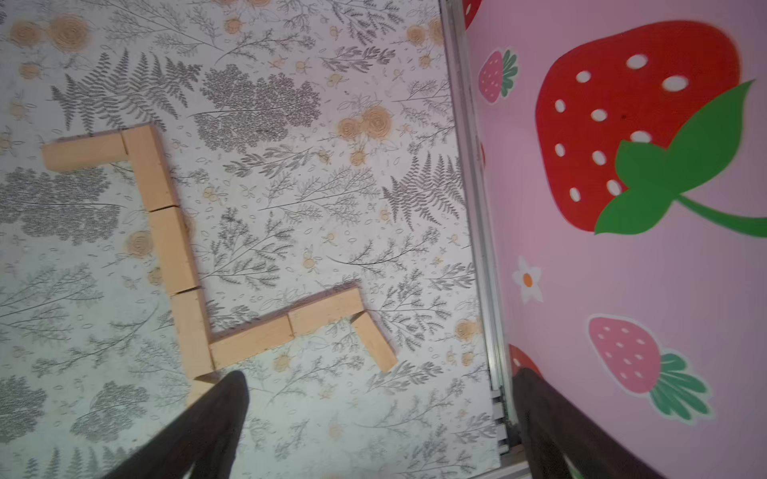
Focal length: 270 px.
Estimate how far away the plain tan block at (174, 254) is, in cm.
29.3
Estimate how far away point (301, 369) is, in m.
0.343
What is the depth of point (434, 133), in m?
0.396
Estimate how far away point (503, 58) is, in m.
0.364
